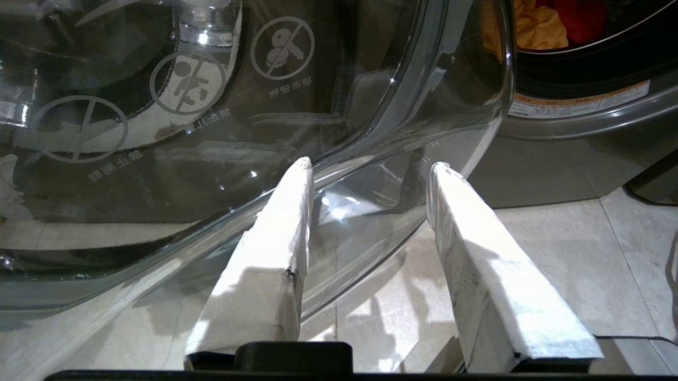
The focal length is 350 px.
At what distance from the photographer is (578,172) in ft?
2.460

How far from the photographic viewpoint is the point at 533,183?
76.9cm

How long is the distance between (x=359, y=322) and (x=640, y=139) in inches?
26.30

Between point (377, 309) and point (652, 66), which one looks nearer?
point (652, 66)

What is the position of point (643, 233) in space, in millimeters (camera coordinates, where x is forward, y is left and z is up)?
(865, -755, -99)

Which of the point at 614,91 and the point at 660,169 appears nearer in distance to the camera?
the point at 614,91

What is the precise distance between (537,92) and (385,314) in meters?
0.523

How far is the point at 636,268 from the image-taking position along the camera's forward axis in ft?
2.697

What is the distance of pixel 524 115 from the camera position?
59.0cm

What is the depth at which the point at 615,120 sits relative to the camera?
60.1 centimetres

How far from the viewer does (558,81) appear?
0.569 m

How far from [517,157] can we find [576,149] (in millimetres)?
117

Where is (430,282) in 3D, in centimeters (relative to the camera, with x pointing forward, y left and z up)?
(79.0, -20.5, -20.2)

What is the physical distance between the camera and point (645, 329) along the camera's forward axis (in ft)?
2.466

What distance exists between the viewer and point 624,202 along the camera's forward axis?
0.904 meters

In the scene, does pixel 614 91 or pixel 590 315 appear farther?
pixel 590 315

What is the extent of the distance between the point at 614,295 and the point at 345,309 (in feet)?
2.003
